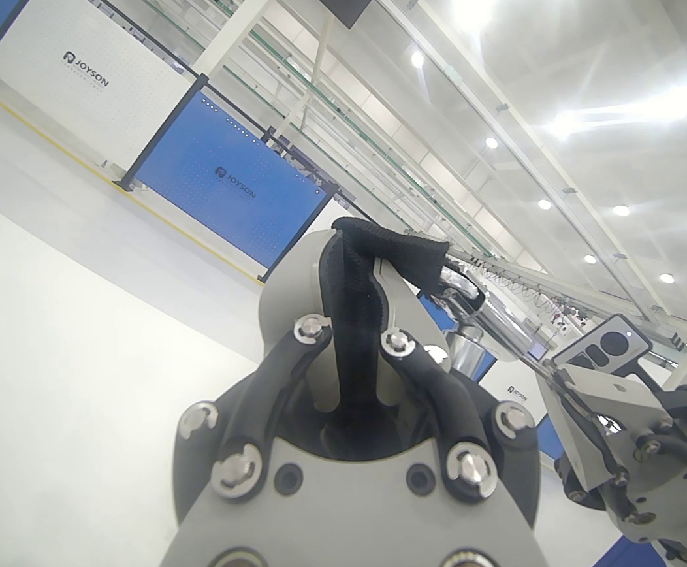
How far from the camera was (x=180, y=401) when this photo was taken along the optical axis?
0.375 m

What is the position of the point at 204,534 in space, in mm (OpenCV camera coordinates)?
(-25, 44, 56)

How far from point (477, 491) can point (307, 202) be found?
308.0 centimetres

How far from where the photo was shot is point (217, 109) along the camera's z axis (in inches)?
105.07

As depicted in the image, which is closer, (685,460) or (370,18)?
(685,460)

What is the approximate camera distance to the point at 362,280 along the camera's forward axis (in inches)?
5.09

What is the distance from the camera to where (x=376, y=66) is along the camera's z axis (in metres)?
4.411

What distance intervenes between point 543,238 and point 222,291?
18.414 ft

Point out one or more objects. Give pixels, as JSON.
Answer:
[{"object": "lock", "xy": [471, 304]}]

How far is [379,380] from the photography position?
0.100 metres

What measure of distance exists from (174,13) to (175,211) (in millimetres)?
2941

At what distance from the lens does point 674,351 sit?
13.256 ft

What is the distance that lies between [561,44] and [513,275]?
12.485ft

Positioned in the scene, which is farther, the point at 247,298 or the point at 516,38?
the point at 516,38

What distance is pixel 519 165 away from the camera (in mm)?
4521

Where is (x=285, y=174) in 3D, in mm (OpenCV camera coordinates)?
(-549, -1026, 2899)

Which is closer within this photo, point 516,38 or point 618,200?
point 516,38

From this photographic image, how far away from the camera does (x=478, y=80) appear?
3610mm
